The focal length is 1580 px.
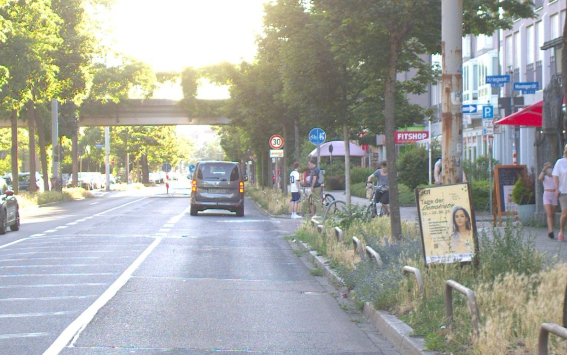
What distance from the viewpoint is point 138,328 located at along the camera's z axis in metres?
15.6

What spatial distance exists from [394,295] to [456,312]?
1919mm

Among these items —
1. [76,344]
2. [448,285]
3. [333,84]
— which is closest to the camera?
[76,344]

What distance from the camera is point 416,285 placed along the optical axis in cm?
1643

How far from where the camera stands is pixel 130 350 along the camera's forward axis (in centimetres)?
1383

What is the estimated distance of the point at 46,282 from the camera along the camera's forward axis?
21224 millimetres

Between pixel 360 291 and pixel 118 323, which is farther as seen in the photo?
pixel 360 291

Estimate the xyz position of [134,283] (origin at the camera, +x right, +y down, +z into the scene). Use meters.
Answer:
(-2.06, 1.45, 21.70)

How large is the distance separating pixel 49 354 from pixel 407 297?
15.3ft

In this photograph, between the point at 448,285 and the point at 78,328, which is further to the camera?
the point at 448,285

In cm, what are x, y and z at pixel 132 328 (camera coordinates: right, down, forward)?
(-150, 148, 1559)

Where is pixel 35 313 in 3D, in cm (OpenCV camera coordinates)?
(-268, 145, 1699)

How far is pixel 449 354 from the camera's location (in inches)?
497

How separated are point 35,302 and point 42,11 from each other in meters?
49.6

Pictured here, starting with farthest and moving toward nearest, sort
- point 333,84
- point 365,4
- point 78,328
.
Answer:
point 333,84 > point 365,4 > point 78,328

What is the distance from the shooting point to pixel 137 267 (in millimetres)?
24834

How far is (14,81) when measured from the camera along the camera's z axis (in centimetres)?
6022

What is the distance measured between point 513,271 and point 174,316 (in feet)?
11.9

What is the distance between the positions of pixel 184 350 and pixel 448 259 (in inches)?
177

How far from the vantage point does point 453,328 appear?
14.1 m

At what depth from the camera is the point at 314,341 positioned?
1477 cm

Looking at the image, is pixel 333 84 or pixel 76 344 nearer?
pixel 76 344

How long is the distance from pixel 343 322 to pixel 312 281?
21.7 feet
